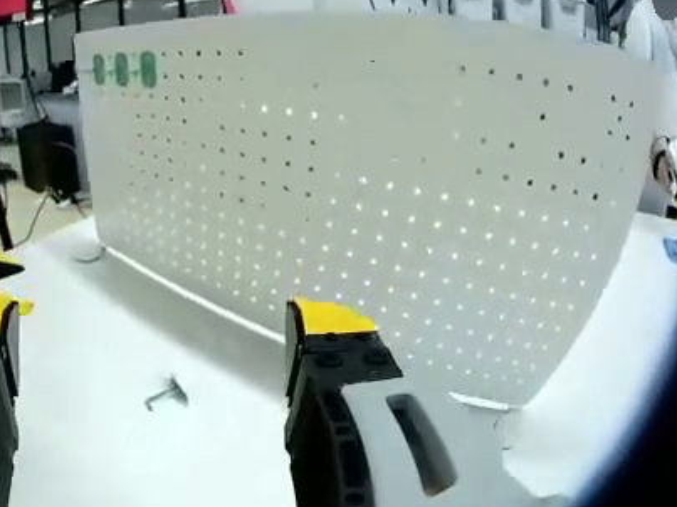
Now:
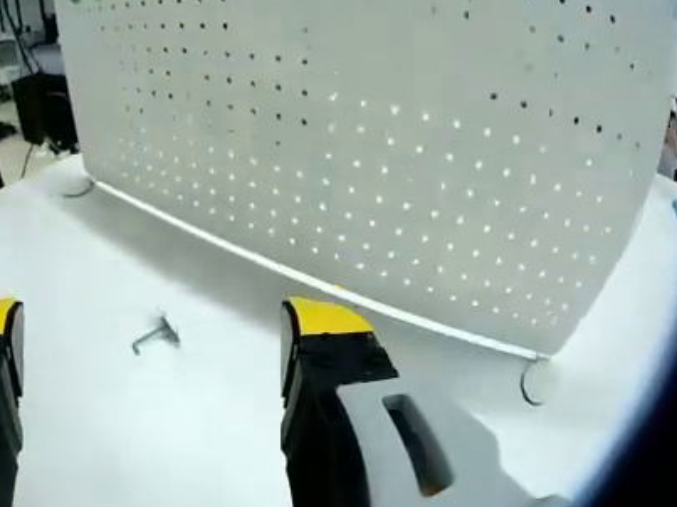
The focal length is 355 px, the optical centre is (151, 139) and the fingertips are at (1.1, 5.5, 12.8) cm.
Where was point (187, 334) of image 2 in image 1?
[195, 394]
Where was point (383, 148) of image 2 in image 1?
[379, 218]
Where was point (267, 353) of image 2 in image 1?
[272, 413]
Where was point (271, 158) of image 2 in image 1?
[276, 230]
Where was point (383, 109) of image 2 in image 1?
[380, 185]
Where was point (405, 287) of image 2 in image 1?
[396, 339]
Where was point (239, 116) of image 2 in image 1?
[249, 195]
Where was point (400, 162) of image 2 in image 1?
[394, 230]
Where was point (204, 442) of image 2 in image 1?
[210, 485]
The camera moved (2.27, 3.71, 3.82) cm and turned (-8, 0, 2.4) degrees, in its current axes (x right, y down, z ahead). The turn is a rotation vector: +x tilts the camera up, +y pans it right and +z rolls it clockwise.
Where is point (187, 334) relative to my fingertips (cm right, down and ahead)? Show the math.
Same point in image 1: (195, 394)
Lens distortion: too large to triangulate
Estimated depth ~ 29.4 cm
Right of the camera ~ 3.3 cm
Down from the camera ~ 18.3 cm
From the fingertips = (right, down, depth) - fingertips = (3.3, 18.3, 29.4) - (1.1, 5.5, 12.8) = (2.2, 12.8, 16.6) cm
Would closing now pinch that exact spot? no
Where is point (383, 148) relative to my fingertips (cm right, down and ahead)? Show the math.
Same point in image 1: (379, 218)
Lens distortion: too large to triangulate
Estimated depth ~ 23.1 cm
Right of the camera ~ 17.8 cm
Down from the camera ~ 0.7 cm
From the fingertips = (right, down, depth) - fingertips = (17.8, 0.7, 23.1) - (1.1, 5.5, 12.8) = (16.7, -4.8, 10.3) cm
Would closing now pinch that exact spot? no
